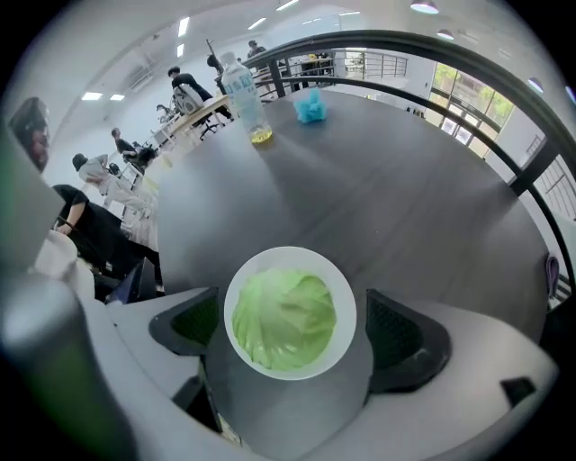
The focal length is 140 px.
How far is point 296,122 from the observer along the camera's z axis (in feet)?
1.04

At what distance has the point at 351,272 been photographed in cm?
14.1

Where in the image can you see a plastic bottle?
(242, 91)

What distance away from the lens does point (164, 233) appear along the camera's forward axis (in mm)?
238

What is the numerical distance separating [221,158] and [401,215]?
0.39 meters

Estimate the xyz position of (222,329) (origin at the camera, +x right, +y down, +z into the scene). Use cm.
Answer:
(-8.3, 12.9, 13.8)

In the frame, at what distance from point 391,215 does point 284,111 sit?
45.9cm

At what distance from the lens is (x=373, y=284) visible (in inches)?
5.09

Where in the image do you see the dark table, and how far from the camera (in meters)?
[406,179], 0.177 meters

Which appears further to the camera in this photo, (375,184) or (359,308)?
(375,184)

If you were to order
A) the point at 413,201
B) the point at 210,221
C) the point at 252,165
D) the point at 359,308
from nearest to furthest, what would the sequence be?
the point at 359,308
the point at 413,201
the point at 210,221
the point at 252,165

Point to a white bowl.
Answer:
(291, 254)

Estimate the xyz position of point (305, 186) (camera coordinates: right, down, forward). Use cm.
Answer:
(2.7, -6.3, 20.7)

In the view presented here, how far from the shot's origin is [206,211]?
0.762ft

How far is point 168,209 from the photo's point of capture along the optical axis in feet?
0.90

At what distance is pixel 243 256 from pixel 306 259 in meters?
0.09

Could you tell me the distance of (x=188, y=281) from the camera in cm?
17.7

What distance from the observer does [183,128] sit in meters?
1.08

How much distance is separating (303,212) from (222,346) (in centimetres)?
20.7

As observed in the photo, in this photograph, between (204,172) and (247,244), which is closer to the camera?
(247,244)
